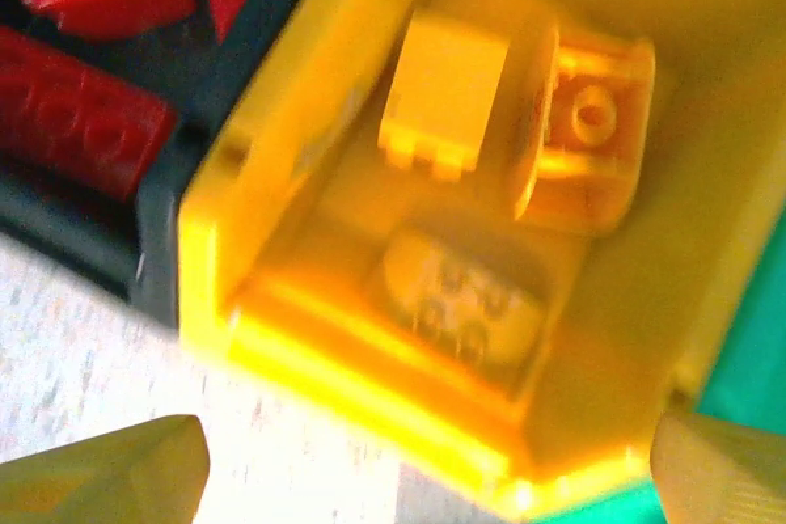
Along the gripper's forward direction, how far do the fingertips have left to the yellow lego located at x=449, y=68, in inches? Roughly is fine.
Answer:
4 in or so.
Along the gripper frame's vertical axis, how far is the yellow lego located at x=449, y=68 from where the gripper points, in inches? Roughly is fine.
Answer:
Move 2 in up.
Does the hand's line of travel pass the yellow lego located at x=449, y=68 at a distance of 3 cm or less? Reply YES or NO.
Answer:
NO
